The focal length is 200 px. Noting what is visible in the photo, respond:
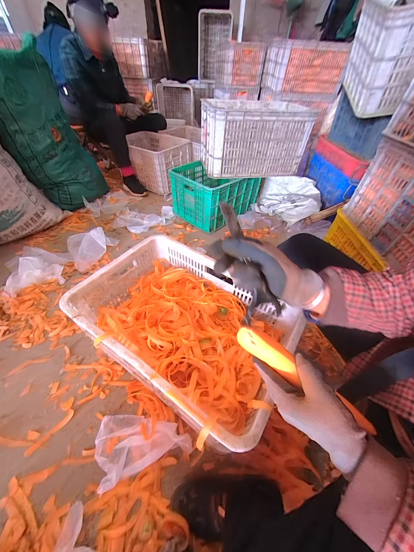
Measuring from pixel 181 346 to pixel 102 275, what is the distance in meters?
0.296

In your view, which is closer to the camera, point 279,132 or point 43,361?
point 43,361

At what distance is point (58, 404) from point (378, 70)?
1529mm

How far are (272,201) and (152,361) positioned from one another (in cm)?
124.1

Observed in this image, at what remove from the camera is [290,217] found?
1145 mm

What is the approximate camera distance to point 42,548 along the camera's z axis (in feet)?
1.302

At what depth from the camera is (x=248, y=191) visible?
1189 mm

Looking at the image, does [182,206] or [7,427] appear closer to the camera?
[7,427]

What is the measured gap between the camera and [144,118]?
1.460m

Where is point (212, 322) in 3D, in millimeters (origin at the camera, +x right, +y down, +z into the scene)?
(15, 133, 564)

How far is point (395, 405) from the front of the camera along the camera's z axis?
0.265 metres

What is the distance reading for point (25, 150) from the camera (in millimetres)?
978

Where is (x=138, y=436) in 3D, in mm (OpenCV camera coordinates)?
(-178, 417, 518)

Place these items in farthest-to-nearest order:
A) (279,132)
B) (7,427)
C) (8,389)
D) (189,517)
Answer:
(279,132) > (8,389) > (7,427) > (189,517)

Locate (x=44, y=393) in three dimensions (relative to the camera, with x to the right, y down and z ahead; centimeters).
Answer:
(-47.5, 34.4, 58.3)

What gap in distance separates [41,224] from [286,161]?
1.342 metres

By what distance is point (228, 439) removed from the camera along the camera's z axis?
0.315m

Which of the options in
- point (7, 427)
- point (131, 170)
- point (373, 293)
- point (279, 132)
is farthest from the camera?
point (131, 170)

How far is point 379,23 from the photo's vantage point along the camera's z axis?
0.678 metres

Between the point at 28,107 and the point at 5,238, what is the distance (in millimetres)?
607

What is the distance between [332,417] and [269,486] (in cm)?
38.9

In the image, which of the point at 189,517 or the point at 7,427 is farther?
the point at 7,427

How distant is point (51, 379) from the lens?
60.7cm
